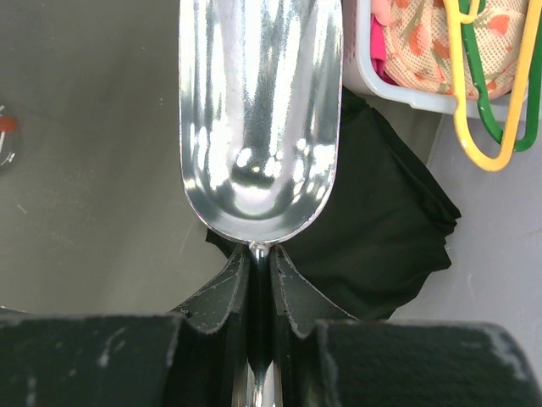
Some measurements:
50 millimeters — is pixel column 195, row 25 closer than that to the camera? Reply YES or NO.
NO.

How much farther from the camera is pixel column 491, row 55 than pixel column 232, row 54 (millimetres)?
Approx. 220 millimeters.

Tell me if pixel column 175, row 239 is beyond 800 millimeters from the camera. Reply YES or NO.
NO.

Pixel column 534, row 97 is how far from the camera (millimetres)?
Approx. 328 millimeters.

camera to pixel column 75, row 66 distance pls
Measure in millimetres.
Approx. 317 millimeters.

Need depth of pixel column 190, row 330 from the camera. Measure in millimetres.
Approx. 35 millimeters.

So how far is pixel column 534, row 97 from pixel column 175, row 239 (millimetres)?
Approx. 394 millimeters.

